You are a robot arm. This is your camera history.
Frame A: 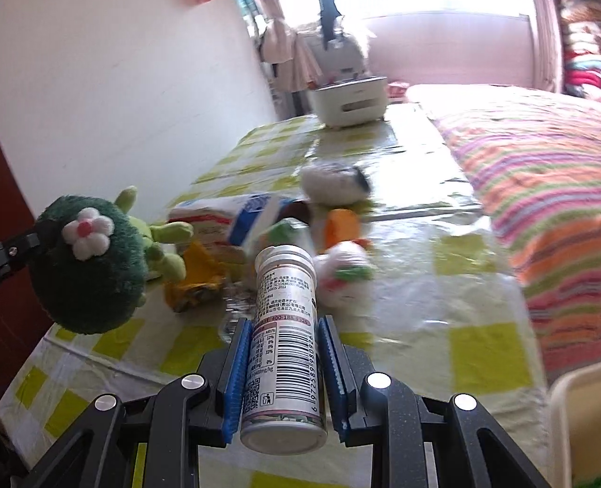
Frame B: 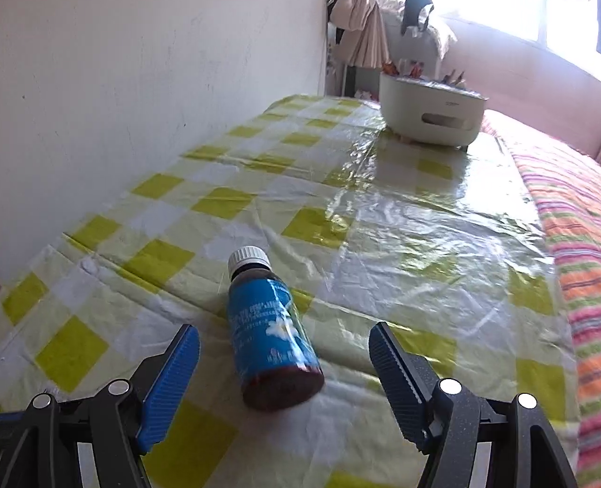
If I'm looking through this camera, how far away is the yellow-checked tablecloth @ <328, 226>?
It's 27.9 cm away.
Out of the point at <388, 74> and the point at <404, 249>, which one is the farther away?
The farther one is the point at <388, 74>.
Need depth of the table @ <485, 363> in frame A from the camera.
I'd say 15.0 cm.
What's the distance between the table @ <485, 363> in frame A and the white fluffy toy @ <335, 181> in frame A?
Somewhere around 25.5 cm.
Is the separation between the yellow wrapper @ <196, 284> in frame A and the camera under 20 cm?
Nope
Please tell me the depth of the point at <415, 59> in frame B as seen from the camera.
144.7 cm.
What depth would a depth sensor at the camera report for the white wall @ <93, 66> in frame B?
I'd say 35.9 cm.
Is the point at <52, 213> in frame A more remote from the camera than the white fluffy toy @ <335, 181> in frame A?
Nope
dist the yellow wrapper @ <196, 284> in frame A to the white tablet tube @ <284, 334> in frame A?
Roughly 17.3 cm in a straight line.
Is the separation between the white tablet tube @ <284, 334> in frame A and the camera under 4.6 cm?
Nope
